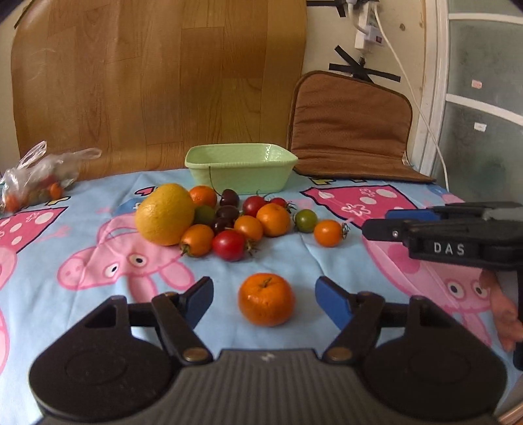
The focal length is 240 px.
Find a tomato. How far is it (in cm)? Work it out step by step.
Location: (229, 242)
Opposite edges: (212, 242), (245, 247)
Apparent size = sqrt((245 - 212)**2 + (247 - 242)**2) = 33 px
Physical size ~ 3.1 cm
Distance = focal length * physical size / apparent size = 240 * 3.1 / 33 = 22.5 cm
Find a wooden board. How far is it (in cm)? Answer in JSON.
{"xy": [142, 81], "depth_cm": 40.5}
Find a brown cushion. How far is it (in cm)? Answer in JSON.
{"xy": [349, 127], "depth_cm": 55.8}
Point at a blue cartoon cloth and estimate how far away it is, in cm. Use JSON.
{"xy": [71, 253], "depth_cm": 21.3}
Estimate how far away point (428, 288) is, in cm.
20.4
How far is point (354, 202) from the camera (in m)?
0.361
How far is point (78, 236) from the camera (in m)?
0.242
